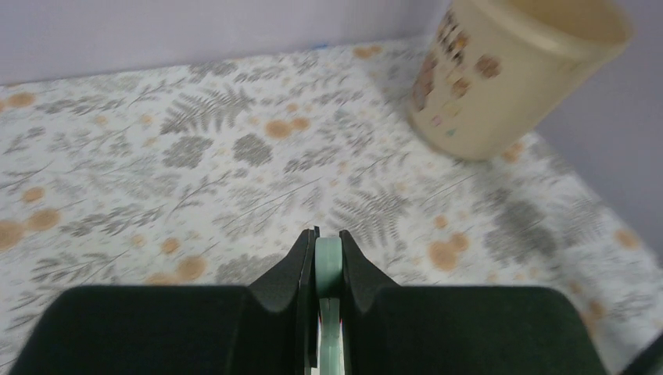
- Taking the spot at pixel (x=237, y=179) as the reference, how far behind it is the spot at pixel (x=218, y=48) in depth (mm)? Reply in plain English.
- Estimated 112 mm.
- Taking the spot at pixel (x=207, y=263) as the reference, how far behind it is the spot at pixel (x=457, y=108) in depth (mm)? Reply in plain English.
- Estimated 107 mm.
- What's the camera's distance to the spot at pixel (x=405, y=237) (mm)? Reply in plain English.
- Roughly 482 mm from the viewpoint.
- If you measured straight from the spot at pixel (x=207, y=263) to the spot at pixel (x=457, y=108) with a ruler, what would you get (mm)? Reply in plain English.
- The distance is about 413 mm.
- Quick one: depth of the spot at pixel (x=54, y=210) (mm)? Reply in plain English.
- Estimated at 392 mm.
